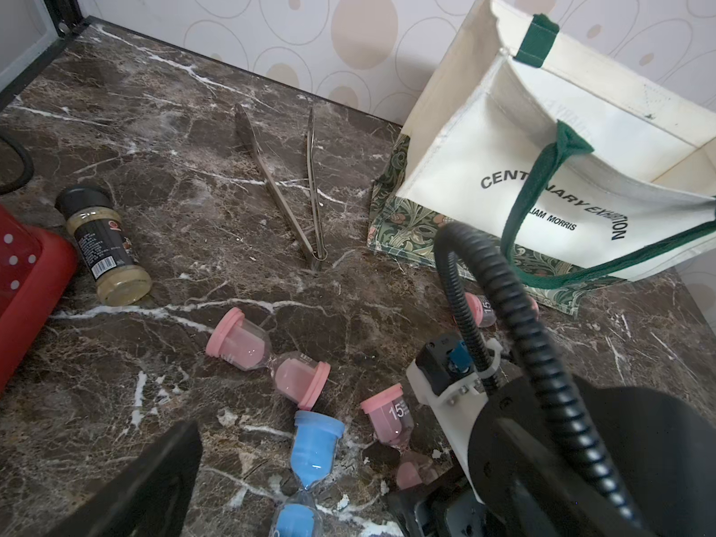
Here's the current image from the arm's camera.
Between the point at column 399, row 151 and the point at column 59, row 397, which is nearer the lens?
Answer: That would be the point at column 59, row 397.
Looking at this photo, would you say the point at column 603, row 139 is nearer to the camera than the point at column 662, row 449? Answer yes or no.
Answer: No
How distant is the point at column 228, row 412 from the point at column 44, row 304 in centimeters?
Answer: Straight line: 16.2 cm.
Based on this photo, what's the distance between the point at column 603, row 139 and the point at column 662, row 449 in centimeters?
Answer: Just about 42.3 cm.
For the log: distance between the point at column 59, row 397 and the point at column 399, row 151 in centimeters?
Answer: They're about 40.7 cm apart.
